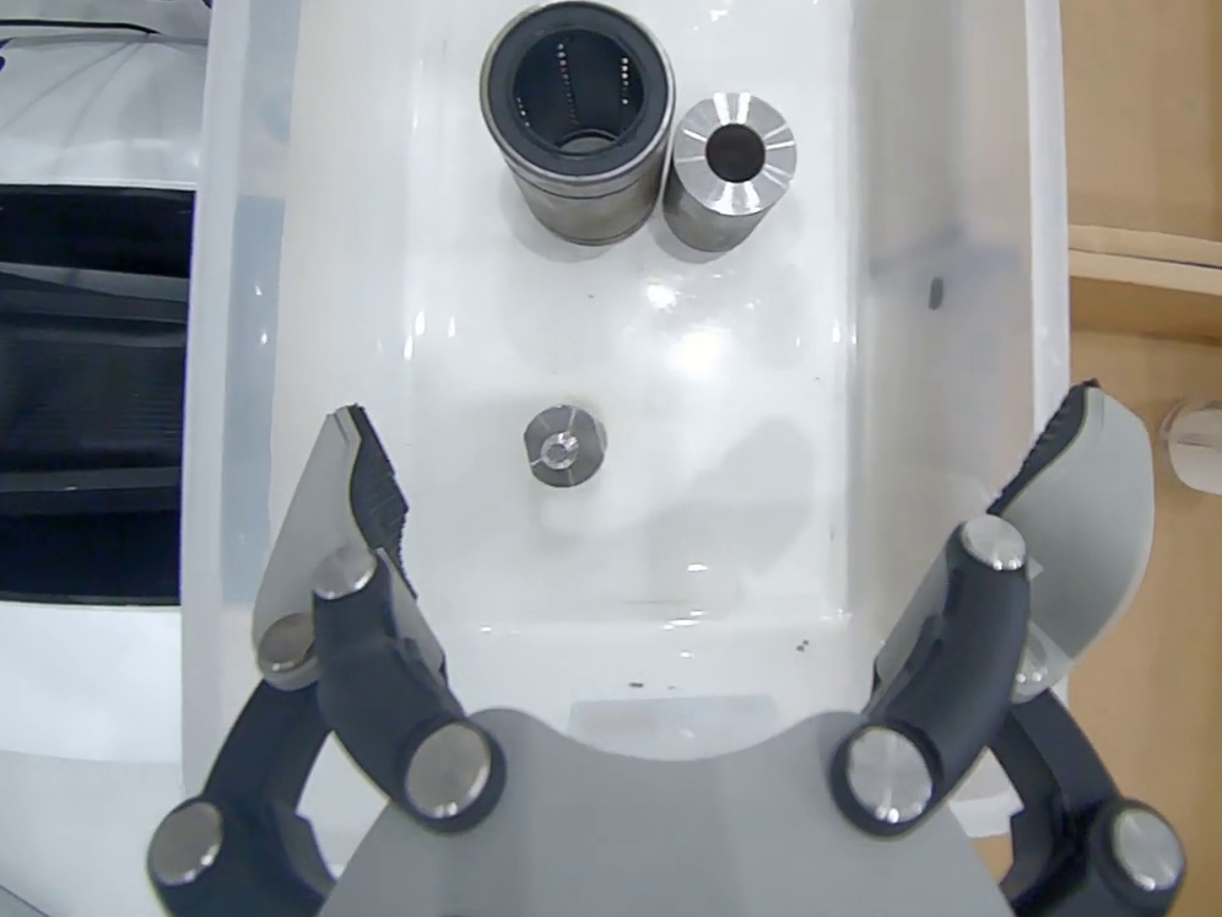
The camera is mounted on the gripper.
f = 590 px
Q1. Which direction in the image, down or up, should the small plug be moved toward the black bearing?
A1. up

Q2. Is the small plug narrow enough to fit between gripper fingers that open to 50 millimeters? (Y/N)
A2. Y

